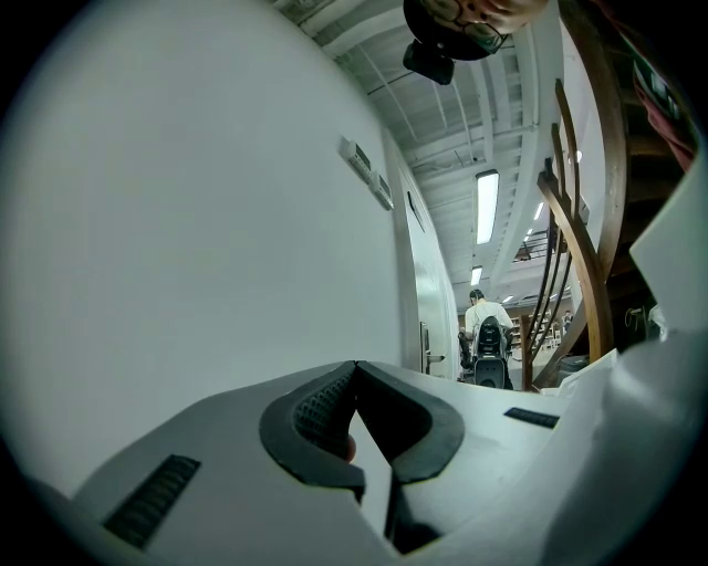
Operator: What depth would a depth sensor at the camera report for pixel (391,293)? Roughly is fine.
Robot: 15 in
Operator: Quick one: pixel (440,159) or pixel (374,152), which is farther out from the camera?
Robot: pixel (440,159)
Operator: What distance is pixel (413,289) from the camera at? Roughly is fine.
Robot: 18 in
